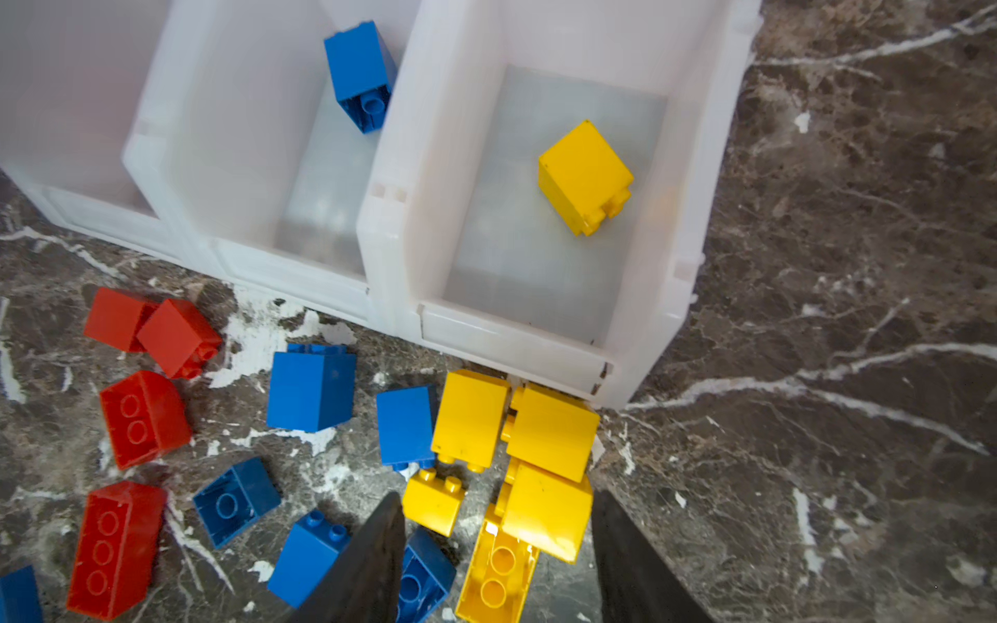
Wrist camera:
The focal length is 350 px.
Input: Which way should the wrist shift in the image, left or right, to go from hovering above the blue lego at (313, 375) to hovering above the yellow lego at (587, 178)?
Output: right
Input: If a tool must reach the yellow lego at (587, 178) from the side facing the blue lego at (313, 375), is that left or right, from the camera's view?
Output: left
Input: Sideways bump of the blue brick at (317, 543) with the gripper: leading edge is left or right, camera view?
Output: left
